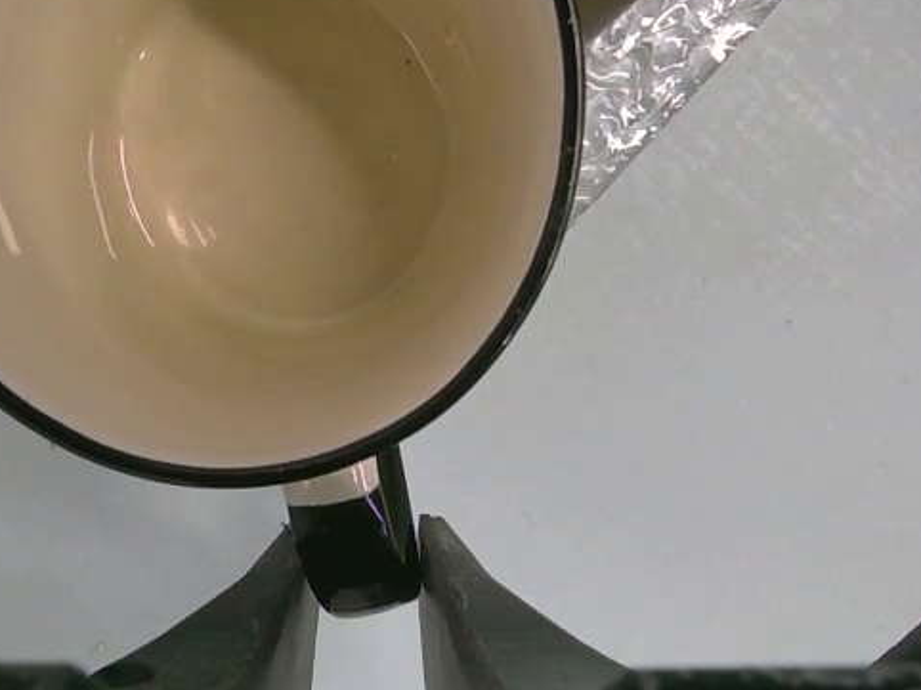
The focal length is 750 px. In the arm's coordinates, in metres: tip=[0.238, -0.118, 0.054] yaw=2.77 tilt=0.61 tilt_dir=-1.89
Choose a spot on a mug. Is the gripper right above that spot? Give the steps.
Mug: pixel (222, 220)
Going straight down, the gripper lands at: (365, 524)
Gap right in the picture ≈ -0.026 m
Gap up in the picture ≈ 0.059 m
Picture right, in the arm's axes = (cos(yaw), sin(yaw)) = (cos(2.77), sin(2.77)) = (-0.932, 0.363)
Picture up, in the arm's axes = (-sin(yaw), cos(yaw)) = (-0.363, -0.932)
Move = gap right * picture right + gap up * picture up = -0.026 * (-0.932, 0.363) + 0.059 * (-0.363, -0.932) = (0.003, -0.064) m
Goal = tip + move = (0.238, -0.118) + (0.003, -0.064) = (0.241, -0.182) m
Length of the move = sqrt(0.003^2 + (-0.064)^2) = 0.064 m
Lined up (within 0.02 m)? 0.064 >= 0.02, so no
